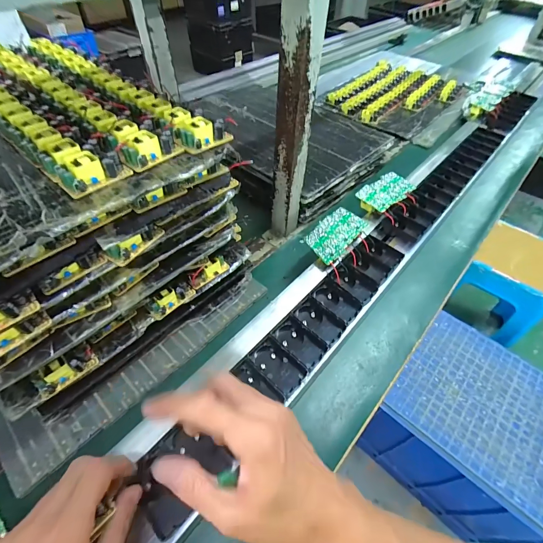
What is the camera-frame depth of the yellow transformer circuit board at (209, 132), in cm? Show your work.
Edges: (180, 135), (232, 135)
Physical size parallel to the image plane ~ 6.3 cm
Apparent size = 232 - 180 = 52 px
Focal length ~ 300 px
Distance from the camera = focal length * physical size / apparent size = 300 * 6.3 / 52 = 36.3 cm
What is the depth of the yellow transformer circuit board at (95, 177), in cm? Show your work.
Edges: (66, 192), (126, 165)
Physical size parallel to the image plane ~ 6.7 cm
Apparent size = sqrt((126 - 66)**2 + (192 - 165)**2) = 66 px
Distance from the camera = focal length * physical size / apparent size = 300 * 6.7 / 66 = 30.5 cm
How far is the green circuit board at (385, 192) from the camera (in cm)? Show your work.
Edges: (363, 208), (407, 180)
Physical size parallel to the image plane ~ 10.2 cm
Apparent size = sqrt((407 - 363)**2 + (208 - 180)**2) = 52 px
Distance from the camera = focal length * physical size / apparent size = 300 * 10.2 / 52 = 58.8 cm
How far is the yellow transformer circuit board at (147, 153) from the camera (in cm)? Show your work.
Edges: (122, 161), (173, 136)
Physical size parallel to the image plane ~ 6.3 cm
Apparent size = sqrt((173 - 122)**2 + (161 - 136)**2) = 57 px
Distance from the camera = focal length * physical size / apparent size = 300 * 6.3 / 57 = 33.2 cm
